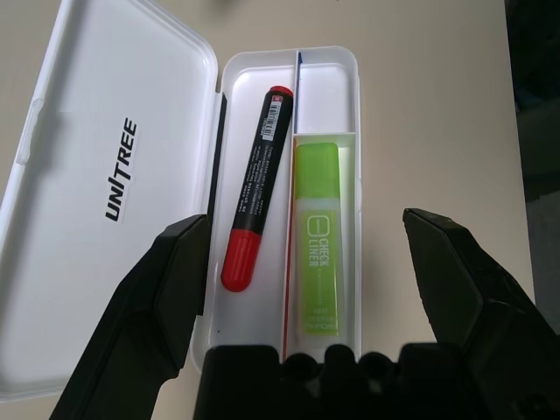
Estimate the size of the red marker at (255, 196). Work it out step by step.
Real span ≈ 12.5 cm
Edges: (232, 290), (282, 87)
Apparent span = √((282 - 232)² + (290 - 87)²) = 209 px
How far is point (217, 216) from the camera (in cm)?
20.4
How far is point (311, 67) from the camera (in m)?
0.229
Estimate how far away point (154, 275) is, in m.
0.087
